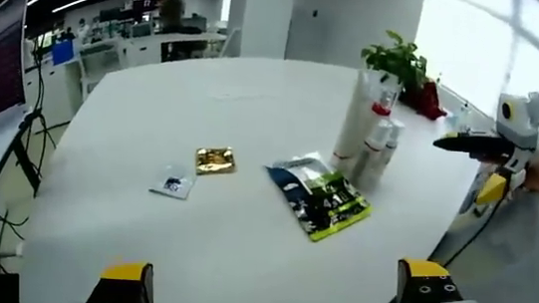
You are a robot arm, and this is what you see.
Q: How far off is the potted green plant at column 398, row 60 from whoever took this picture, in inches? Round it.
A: 31 in.
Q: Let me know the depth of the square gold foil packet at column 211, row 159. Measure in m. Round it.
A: 0.35 m.
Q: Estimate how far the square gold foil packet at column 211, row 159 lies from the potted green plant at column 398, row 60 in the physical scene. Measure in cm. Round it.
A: 97 cm.
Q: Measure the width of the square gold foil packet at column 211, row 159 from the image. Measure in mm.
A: 65 mm.
